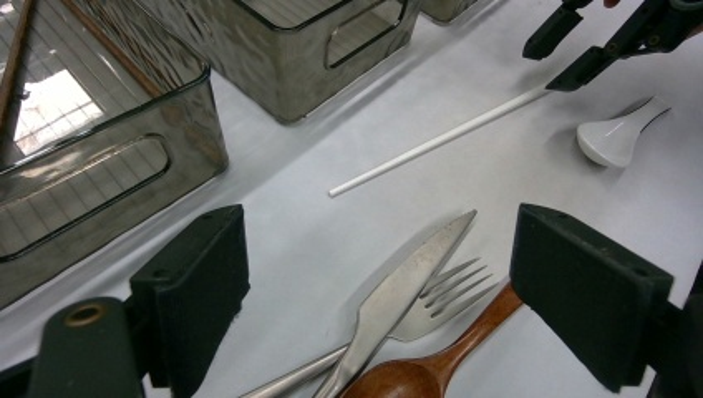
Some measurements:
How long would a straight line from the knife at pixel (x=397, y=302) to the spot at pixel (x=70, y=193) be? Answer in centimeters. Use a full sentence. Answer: The distance of the knife at pixel (x=397, y=302) from the spot at pixel (x=70, y=193) is about 19.6cm.
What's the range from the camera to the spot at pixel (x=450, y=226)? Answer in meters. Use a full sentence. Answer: The spot at pixel (x=450, y=226) lies at roughly 0.217m from the camera.
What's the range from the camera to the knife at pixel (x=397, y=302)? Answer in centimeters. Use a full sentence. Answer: From the lens, the knife at pixel (x=397, y=302) is about 19.4cm away.
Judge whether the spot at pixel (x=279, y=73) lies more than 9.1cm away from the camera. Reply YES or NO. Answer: YES.
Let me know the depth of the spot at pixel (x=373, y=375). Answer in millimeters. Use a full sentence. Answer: From the lens, the spot at pixel (x=373, y=375) is about 171mm away.
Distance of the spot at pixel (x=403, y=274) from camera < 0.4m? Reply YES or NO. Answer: YES.
